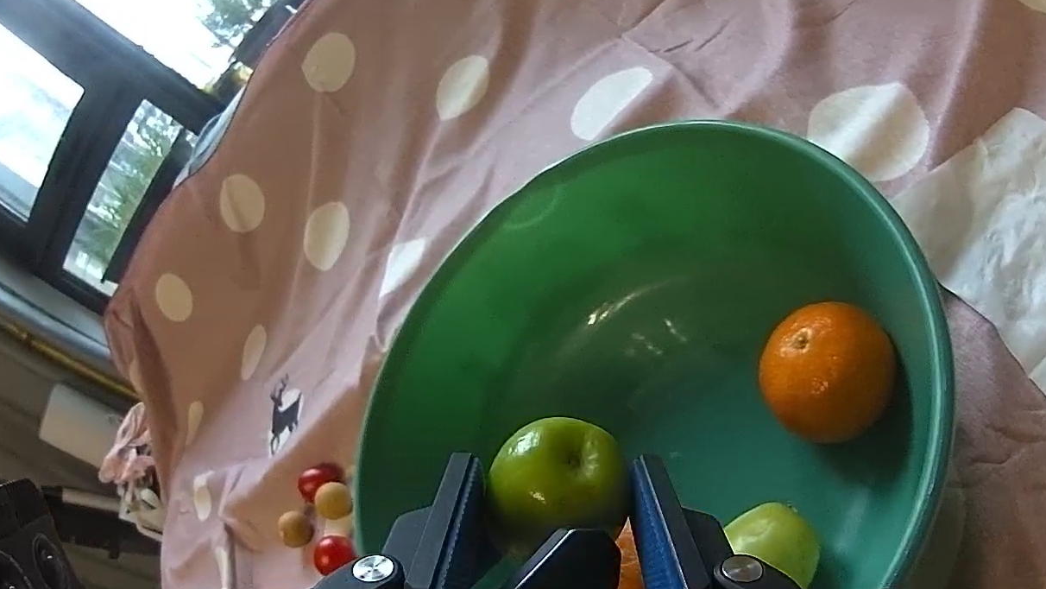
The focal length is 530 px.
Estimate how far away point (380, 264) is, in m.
0.435
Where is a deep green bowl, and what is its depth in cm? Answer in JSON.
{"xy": [732, 190], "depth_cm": 18.0}
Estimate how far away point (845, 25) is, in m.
0.248
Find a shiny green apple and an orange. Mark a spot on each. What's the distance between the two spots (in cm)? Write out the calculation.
Shiny green apple: pixel (557, 475), depth ≈ 10.3 cm
Orange: pixel (827, 371), depth ≈ 14.0 cm
Difference in the image plane ≈ 8.0 cm
Depth difference = 14.0 - 10.3 = 3.7 cm
Total distance = √(difference in the image plane² + depth difference²) = √(8.0² + 3.7²) = 8.8 cm
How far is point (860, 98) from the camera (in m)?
0.219
